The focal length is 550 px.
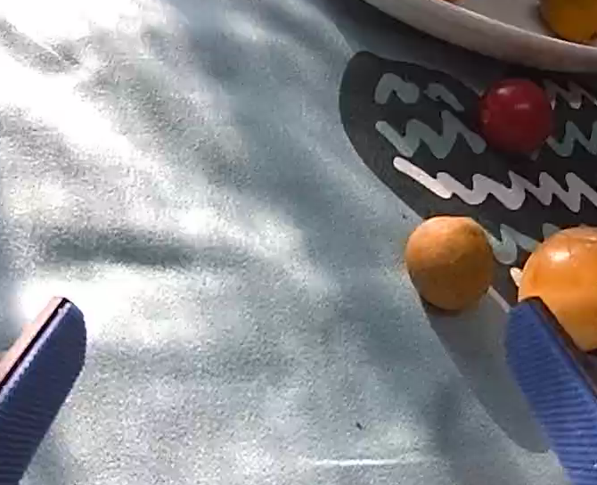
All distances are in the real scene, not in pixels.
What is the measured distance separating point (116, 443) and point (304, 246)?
81 mm

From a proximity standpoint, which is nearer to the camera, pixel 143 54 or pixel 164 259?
pixel 164 259

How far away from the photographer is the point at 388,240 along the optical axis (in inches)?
6.96

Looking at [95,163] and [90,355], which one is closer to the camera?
[90,355]

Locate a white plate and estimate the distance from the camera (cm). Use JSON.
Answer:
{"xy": [479, 26], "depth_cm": 19.3}

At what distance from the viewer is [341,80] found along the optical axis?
21.1 cm

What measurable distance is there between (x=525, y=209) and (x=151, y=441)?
0.149m

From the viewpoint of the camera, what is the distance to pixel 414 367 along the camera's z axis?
153mm

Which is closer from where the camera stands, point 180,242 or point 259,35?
point 180,242

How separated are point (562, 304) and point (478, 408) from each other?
0.125ft

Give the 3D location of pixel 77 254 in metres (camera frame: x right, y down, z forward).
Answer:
(-0.066, 0.005, 0.156)

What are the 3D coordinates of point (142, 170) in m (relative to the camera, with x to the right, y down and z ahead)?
(-0.051, -0.023, 0.174)

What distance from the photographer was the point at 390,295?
0.165m

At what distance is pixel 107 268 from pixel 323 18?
0.474 ft

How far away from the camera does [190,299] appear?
6.07 inches

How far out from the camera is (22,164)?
0.546 feet

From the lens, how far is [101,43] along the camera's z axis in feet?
0.661

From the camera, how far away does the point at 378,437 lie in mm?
142
